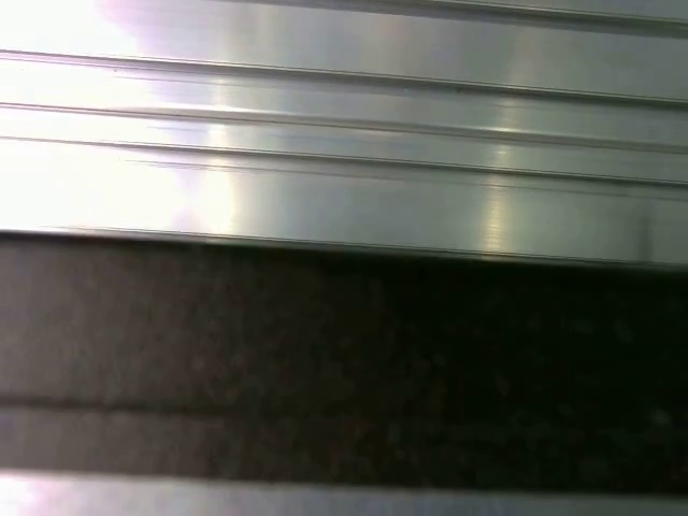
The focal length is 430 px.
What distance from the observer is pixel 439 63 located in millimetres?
189

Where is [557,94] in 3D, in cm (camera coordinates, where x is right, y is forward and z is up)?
(9.6, 18.9, 7.6)

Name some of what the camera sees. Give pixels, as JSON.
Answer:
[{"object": "dark band", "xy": [344, 334]}]

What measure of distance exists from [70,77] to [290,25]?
0.100 meters

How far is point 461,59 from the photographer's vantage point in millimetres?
189

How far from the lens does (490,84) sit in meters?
0.189

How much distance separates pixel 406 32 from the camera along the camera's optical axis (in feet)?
0.620

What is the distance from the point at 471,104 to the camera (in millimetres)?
190

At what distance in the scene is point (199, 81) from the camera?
0.187 m

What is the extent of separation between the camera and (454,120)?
0.623 ft

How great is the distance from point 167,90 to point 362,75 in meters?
0.087

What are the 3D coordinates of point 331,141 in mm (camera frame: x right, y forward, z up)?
(-6, 190, 55)

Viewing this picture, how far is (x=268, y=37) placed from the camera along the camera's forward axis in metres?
0.187

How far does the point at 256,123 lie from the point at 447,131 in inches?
3.37

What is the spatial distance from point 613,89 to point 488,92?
0.056m
